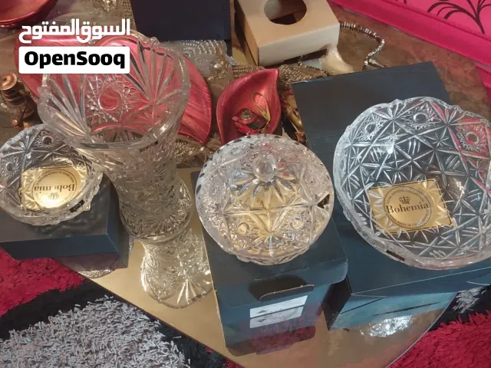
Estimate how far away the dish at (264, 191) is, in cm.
38.9
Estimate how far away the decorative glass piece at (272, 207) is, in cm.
38.9
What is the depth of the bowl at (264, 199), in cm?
38.9
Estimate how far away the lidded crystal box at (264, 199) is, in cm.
38.9
